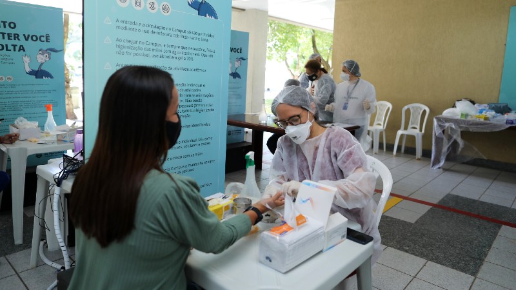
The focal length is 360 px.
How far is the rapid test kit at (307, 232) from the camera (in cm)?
109.3
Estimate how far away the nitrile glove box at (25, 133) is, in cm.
274.6
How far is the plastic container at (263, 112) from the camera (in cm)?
443.8
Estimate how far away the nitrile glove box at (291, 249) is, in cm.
102.0
